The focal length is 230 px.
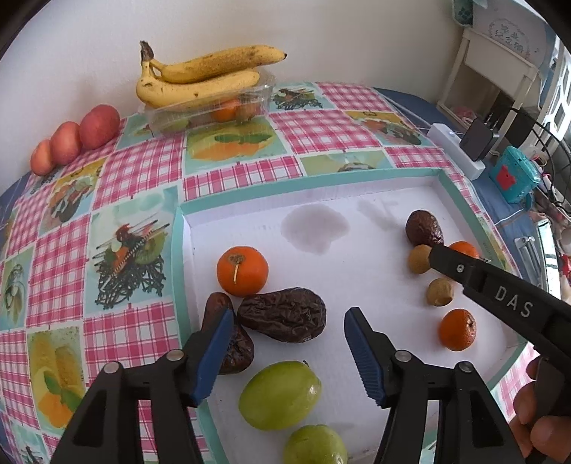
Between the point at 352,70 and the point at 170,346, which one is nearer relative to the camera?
the point at 170,346

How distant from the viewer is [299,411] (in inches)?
3.82

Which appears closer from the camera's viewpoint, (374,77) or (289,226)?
(289,226)

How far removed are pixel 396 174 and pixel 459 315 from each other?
0.15 m

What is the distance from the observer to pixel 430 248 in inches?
6.66

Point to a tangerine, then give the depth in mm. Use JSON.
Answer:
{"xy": [241, 271], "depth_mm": 143}

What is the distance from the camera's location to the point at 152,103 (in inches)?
8.65

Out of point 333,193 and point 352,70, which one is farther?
point 352,70

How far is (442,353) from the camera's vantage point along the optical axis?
14.2 centimetres

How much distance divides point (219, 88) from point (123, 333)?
0.29m

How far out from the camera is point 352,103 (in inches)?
14.27

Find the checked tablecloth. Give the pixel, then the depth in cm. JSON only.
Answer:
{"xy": [140, 173], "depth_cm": 22.9}

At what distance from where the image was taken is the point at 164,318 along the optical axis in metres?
0.15

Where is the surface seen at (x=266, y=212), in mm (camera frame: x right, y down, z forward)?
(-17, -17, 207)

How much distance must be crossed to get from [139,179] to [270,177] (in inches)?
6.07

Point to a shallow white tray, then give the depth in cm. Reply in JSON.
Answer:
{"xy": [320, 218], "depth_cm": 20.6}

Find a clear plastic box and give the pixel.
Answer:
(208,110)

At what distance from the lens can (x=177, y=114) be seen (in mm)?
239

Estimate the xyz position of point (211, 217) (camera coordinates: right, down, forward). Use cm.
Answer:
(-6.5, -1.3, 19.4)

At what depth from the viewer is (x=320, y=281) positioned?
174 millimetres

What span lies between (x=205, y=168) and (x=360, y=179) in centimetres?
16.0

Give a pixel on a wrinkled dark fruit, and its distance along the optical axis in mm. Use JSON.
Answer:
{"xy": [284, 314], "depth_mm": 131}
